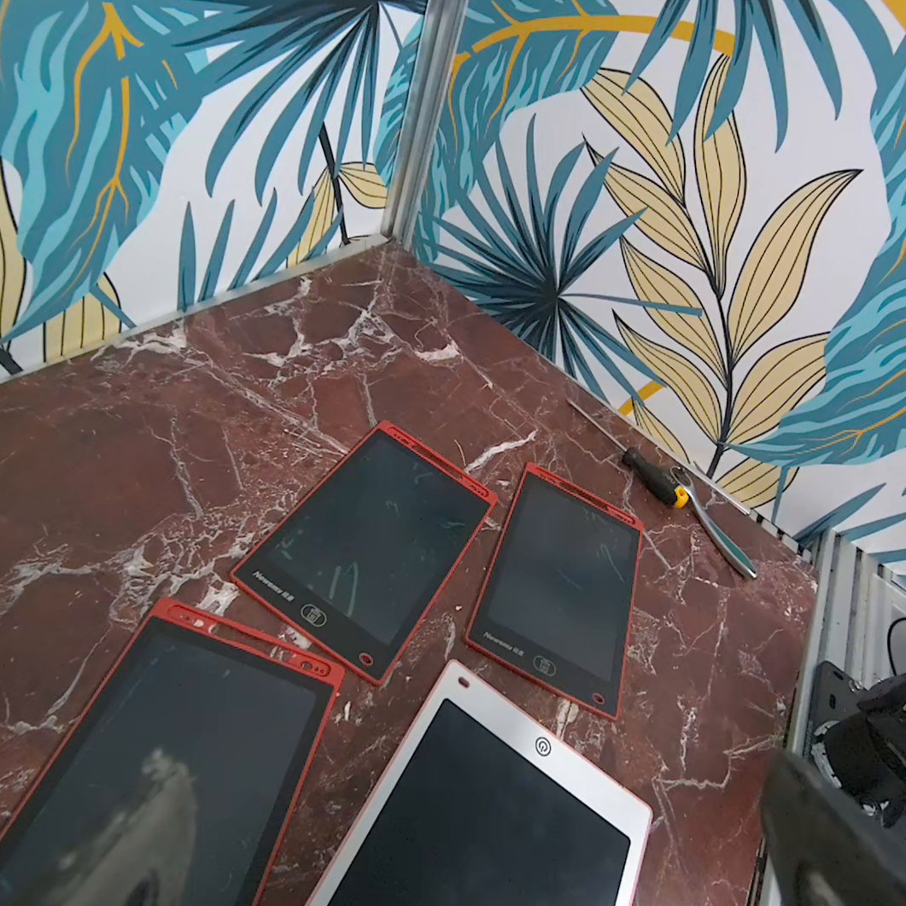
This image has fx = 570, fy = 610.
**Tell me the along-axis distance from the gripper's tips to the red-framed tablet at pixel (354, 563). [inches] Roughly is fine. Return JSON.**
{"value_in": 13}

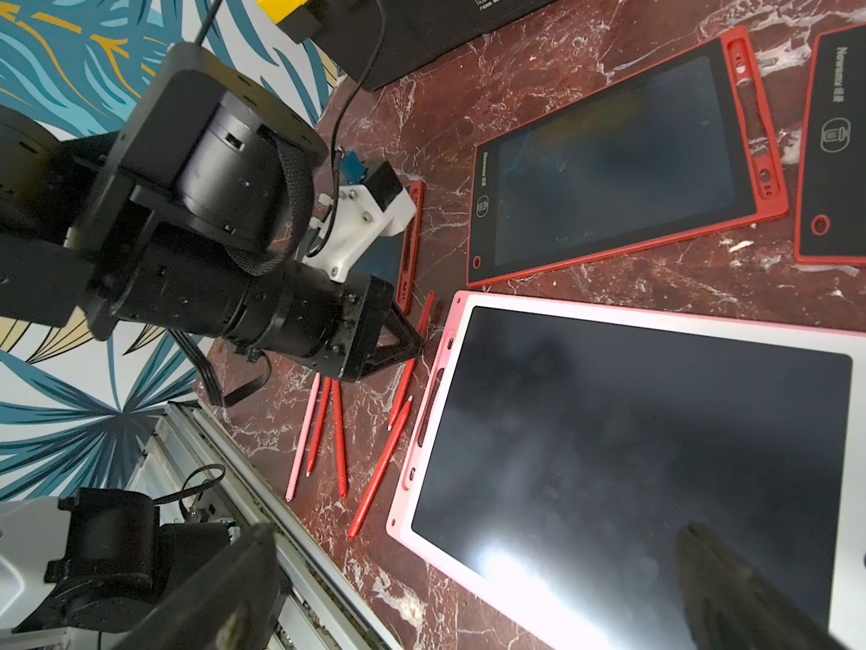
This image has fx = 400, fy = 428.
**Tell me the along-axis distance from the gripper's tips to the red stylus at pixel (397, 432). [inches] Roughly is fine. Return JSON.**
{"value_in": 8}

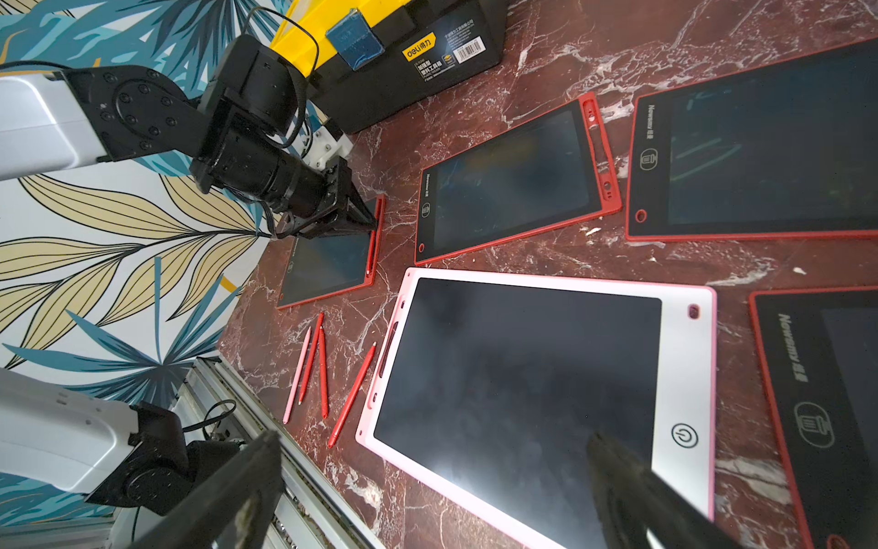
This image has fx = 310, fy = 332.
**Tell me the along-axis distance from the gripper's tips to the red tablet at pixel (522, 185). [inches] Roughly is fine. Return JSON.**
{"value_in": 11}

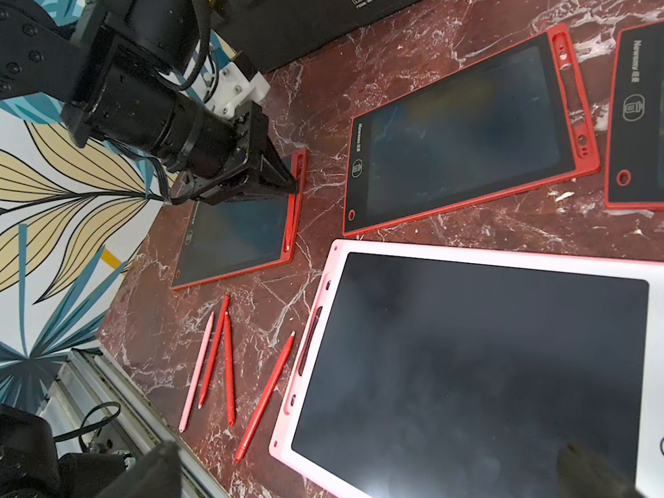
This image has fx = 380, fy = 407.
**Tell me the along-axis distance from the gripper's tips to the pink-and-white tablet at pixel (471, 358). [inches] Roughly is fine. Return JSON.**
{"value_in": 6}

